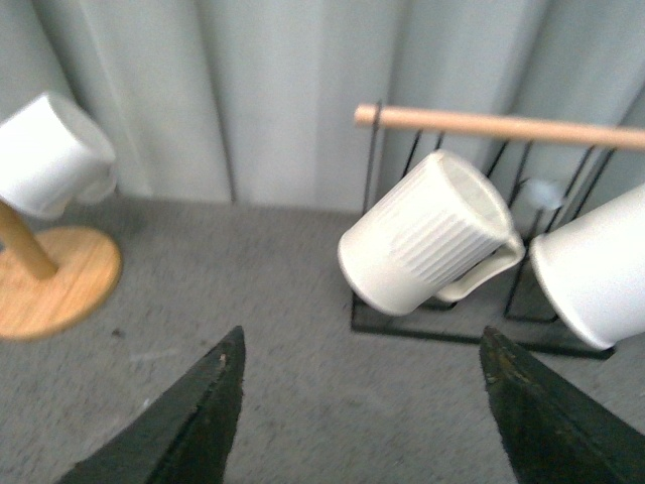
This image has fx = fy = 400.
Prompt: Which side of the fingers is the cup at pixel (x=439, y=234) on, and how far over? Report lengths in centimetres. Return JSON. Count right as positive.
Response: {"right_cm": 6.2}

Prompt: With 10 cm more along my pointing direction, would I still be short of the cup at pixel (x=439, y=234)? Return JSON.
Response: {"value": true}

